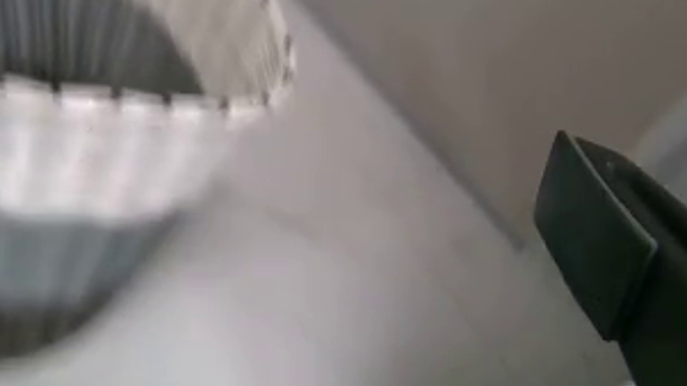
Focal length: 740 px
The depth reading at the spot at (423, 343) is 99.9 cm.
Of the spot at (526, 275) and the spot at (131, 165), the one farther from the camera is the spot at (526, 275).
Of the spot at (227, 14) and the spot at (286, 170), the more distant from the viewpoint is the spot at (286, 170).
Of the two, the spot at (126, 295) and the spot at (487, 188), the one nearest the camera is the spot at (126, 295).
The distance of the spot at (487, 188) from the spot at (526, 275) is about 14.2 cm.
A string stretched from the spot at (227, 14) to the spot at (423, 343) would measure 54.9 cm.
